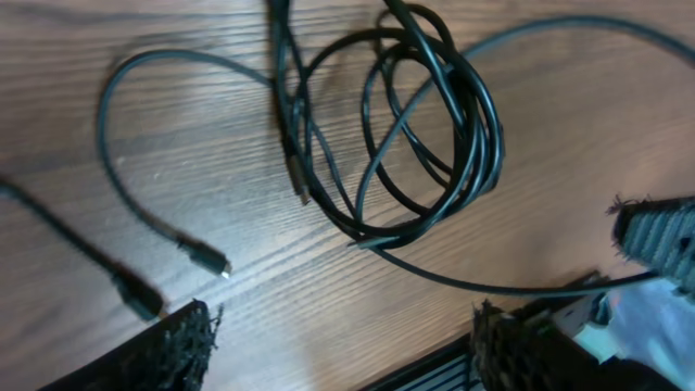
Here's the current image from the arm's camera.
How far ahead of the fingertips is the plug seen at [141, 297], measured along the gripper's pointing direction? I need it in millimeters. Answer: 104 mm
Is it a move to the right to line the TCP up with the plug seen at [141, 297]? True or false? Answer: false
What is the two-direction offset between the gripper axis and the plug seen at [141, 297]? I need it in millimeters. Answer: left: 134 mm, down: 86 mm
